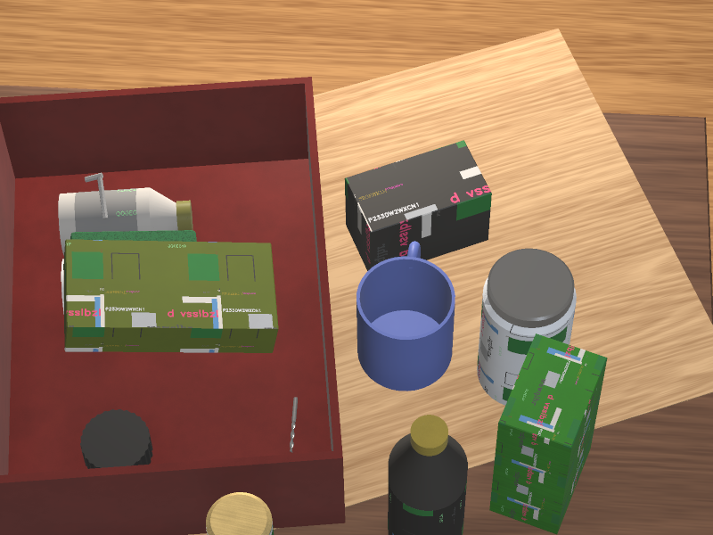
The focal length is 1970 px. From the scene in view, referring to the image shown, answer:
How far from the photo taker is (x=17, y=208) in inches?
74.42

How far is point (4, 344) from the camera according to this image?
5.796 feet

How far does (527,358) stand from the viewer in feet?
5.284

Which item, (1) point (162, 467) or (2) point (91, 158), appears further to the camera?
(2) point (91, 158)

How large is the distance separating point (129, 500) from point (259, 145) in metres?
0.415

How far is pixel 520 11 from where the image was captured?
293.4 cm

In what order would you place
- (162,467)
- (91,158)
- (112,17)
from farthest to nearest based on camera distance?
(112,17), (91,158), (162,467)

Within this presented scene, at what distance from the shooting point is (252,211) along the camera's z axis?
188.5 cm

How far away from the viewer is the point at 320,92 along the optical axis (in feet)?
9.360

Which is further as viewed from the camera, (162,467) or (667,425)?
(667,425)

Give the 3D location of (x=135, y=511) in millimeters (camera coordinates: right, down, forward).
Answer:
(-186, 205, 1657)

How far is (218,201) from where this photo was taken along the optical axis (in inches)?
74.48

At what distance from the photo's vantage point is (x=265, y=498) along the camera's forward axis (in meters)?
1.656

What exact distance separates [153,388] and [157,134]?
0.828 ft

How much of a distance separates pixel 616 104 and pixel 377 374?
117.1cm

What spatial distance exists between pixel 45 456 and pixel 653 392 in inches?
21.54

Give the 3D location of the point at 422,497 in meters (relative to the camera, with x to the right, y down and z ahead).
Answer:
(0.052, 0.185, 1.575)
